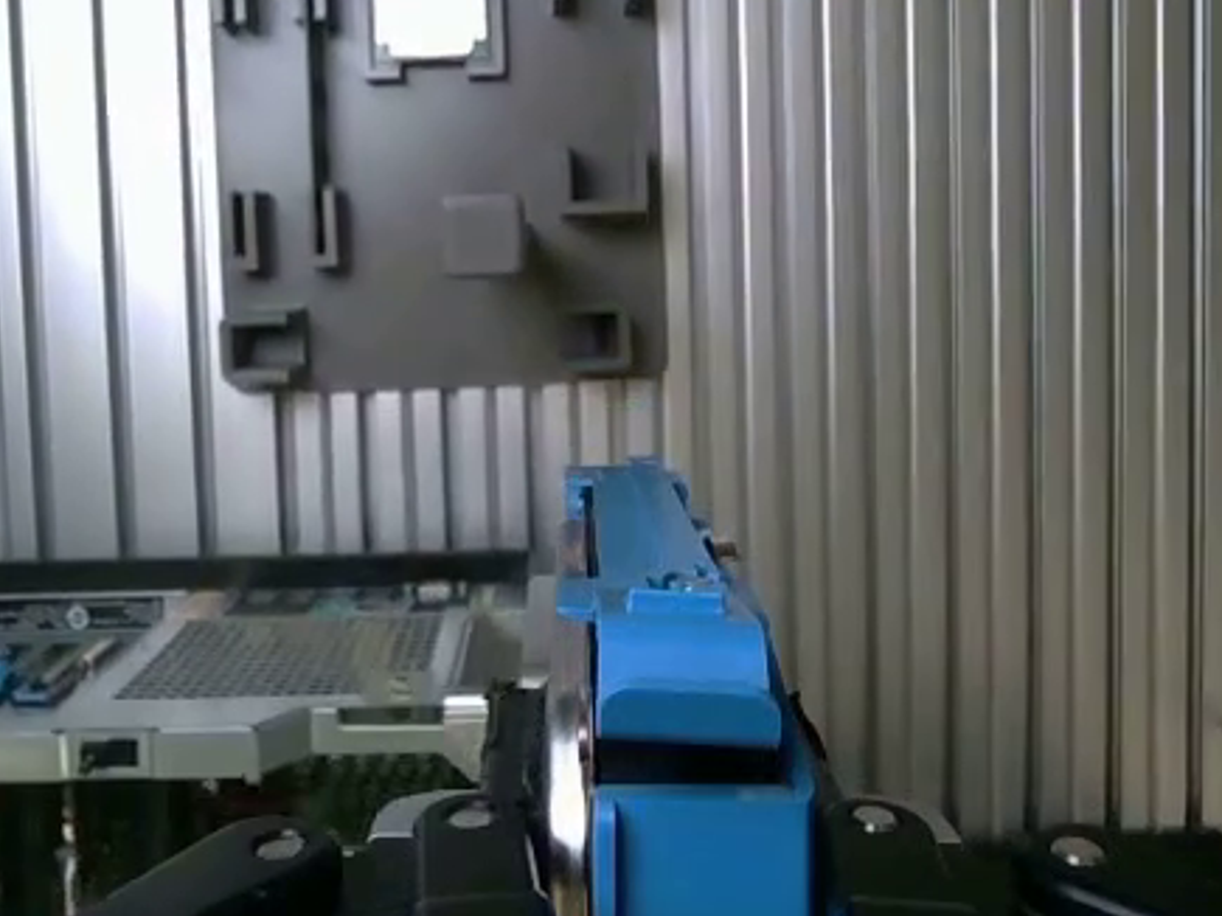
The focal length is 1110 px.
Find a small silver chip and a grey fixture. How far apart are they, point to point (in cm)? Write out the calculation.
Small silver chip: at (431, 9), depth ~ 49.8 cm
Grey fixture: at (436, 155), depth ~ 51.6 cm
Difference in the image plane ~ 6.4 cm
Depth difference = 51.6 - 49.8 = 1.8 cm
Straight-line distance = sqrt(difference in the image plane**2 + depth difference**2) = sqrt(6.4**2 + 1.8**2) = 6.6 cm
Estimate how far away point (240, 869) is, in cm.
8.8
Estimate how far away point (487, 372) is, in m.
0.53
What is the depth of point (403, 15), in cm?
49.8
